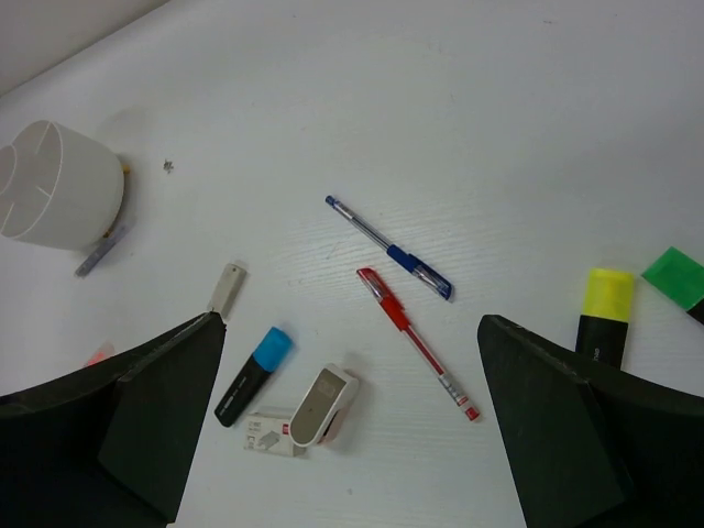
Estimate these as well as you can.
[INFO] Euclidean the red pen seen at <418, 341>–the beige-and-white correction tape seen at <322, 405> (cm): 9
[INFO] depth to the beige-and-white correction tape seen at <322, 405> (cm): 33
[INFO] range to the white eraser seen at <267, 431> (cm): 37
[INFO] the green-capped marker seen at <677, 277>-the red pen seen at <418, 341> closer to camera: green-capped marker
[INFO] true distance the green-capped marker seen at <677, 277> to the white eraser seen at <267, 431> (cm): 32
[INFO] point <336, 268> camera range (cm): 39
